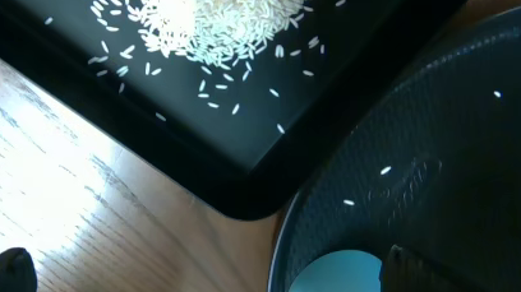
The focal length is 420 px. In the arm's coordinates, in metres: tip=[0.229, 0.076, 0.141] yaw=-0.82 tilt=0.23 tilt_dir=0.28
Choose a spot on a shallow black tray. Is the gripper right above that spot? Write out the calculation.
Shallow black tray: at (245, 166)
Spot straight below the gripper: (179, 115)
Error right in the image ≈ 0.040 m
Error up in the image ≈ -0.032 m
Image right, in the arm's axes = (cos(yaw), sin(yaw)) = (cos(-0.82), sin(-0.82)) = (0.682, -0.731)
Image up, in the arm's axes = (-sin(yaw), cos(yaw)) = (0.731, 0.682)
Move = error right · image right + error up · image up = 0.040 · (0.682, -0.731) + (-0.032) · (0.731, 0.682) = (0.004, -0.051) m
New position = tip + move = (0.229, 0.076) + (0.004, -0.051) = (0.233, 0.025) m
Length of the move = √(0.004² + (-0.051)²) = 0.051 m
Lined up (within 0.02 m)? 0.051 ≥ 0.02, so no
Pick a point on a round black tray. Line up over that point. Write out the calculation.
Round black tray: at (489, 133)
Spot straight below the gripper: (179, 115)
Error right in the image ≈ 0.195 m
Error up in the image ≈ -0.012 m
Image right, in the arm's axes = (cos(yaw), sin(yaw)) = (cos(-0.82), sin(-0.82)) = (0.682, -0.731)
Image up, in the arm's axes = (-sin(yaw), cos(yaw)) = (0.731, 0.682)
Move = error right · image right + error up · image up = 0.195 · (0.682, -0.731) + (-0.012) · (0.731, 0.682) = (0.124, -0.151) m
New position = tip + move = (0.229, 0.076) + (0.124, -0.151) = (0.353, -0.075) m
Length of the move = √(0.124² + (-0.151)²) = 0.195 m
Already lined up (within 0.02 m)? 0.195 ≥ 0.02, so no
